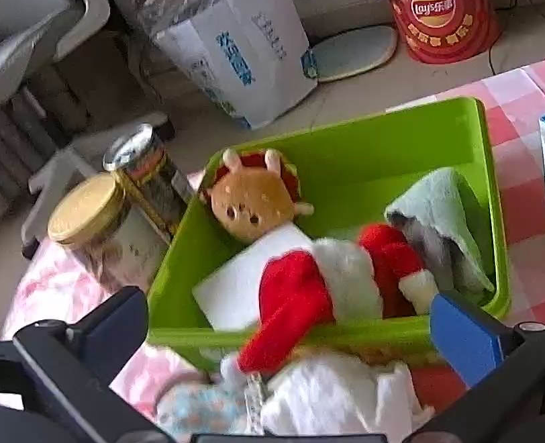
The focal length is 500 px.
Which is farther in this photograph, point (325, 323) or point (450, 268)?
point (450, 268)

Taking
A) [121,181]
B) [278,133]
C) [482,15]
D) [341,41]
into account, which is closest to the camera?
[121,181]

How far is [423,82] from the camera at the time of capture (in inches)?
42.37

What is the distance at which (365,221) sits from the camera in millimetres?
418

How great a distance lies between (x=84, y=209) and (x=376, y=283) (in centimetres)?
26.6

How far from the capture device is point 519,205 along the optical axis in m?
0.353

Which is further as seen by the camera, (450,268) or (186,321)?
(186,321)

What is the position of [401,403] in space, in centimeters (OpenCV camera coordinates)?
(6.8, 9.9, 25.2)

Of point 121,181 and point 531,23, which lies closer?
point 121,181

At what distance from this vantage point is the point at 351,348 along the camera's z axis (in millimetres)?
280

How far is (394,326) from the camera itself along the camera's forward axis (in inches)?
10.19

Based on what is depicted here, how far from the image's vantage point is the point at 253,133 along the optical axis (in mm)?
1258

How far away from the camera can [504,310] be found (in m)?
0.238

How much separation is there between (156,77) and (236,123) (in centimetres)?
32.7

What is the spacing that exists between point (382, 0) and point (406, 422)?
1.261 meters

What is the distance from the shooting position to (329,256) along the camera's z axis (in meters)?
0.301

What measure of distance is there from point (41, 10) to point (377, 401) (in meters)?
1.258

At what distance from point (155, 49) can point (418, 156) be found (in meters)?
1.177

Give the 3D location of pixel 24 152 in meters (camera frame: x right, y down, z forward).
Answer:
(-0.874, -0.229, 1.597)

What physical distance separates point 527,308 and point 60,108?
5.546ft

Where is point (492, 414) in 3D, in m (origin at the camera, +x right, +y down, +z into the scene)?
(0.031, 0.029, 0.064)

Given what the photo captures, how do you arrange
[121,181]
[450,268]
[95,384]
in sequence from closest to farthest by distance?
[95,384]
[450,268]
[121,181]

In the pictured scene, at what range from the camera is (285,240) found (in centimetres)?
39.3
